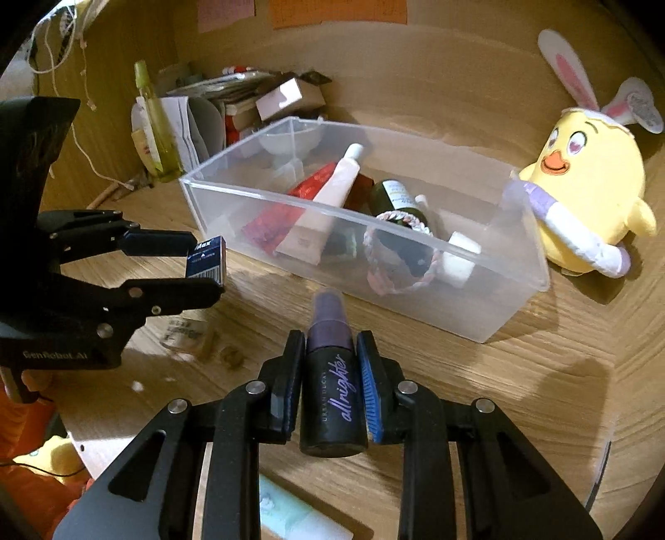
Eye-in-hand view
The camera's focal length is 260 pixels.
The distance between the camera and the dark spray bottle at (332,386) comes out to 9.0 cm.
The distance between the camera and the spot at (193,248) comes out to 16.1 cm.
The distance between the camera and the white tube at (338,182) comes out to 21.9 cm.
